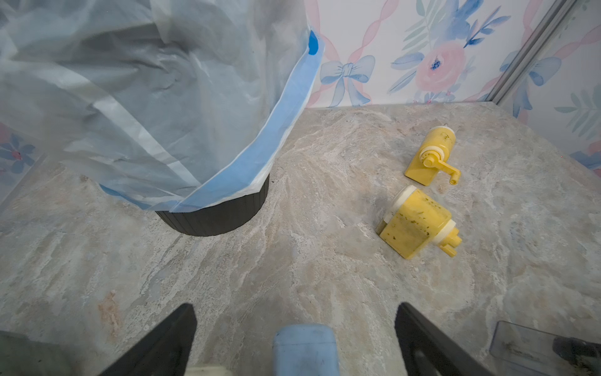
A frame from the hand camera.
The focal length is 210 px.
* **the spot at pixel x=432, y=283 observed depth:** 29.0 cm
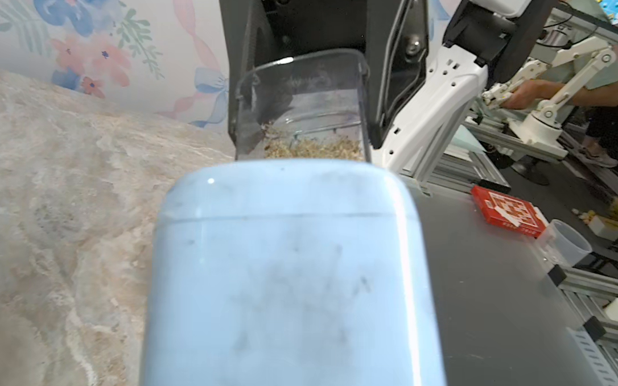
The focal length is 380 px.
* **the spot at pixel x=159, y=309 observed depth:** 6.9 cm
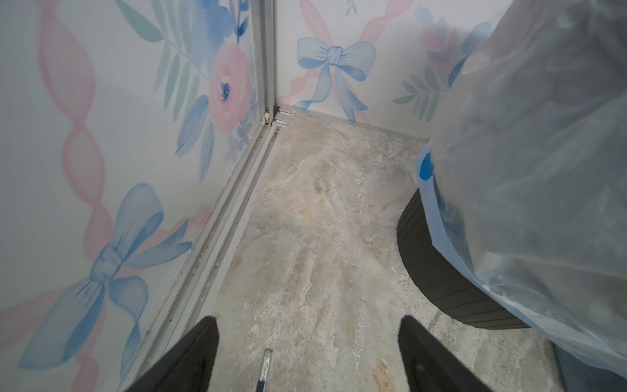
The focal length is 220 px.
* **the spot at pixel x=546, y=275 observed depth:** 13.8 cm
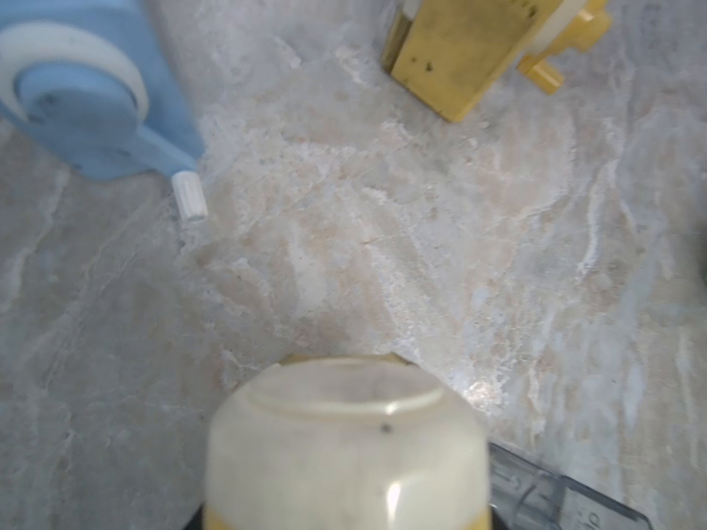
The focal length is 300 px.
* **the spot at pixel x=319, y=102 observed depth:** 17.2 cm
